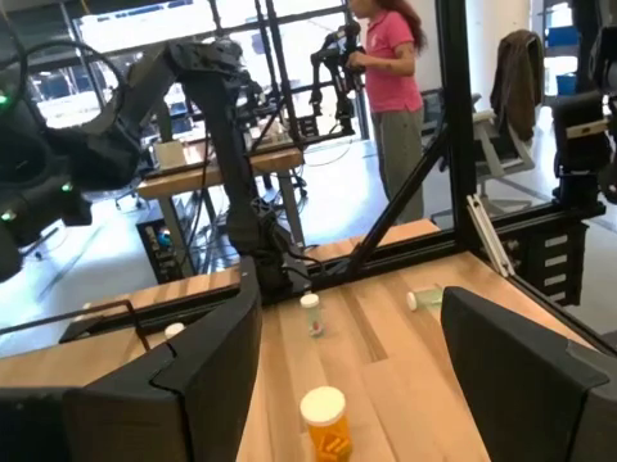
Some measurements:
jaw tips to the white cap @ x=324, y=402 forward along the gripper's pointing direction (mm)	236
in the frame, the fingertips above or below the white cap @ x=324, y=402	above
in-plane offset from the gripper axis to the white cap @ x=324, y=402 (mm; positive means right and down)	[1, 243]
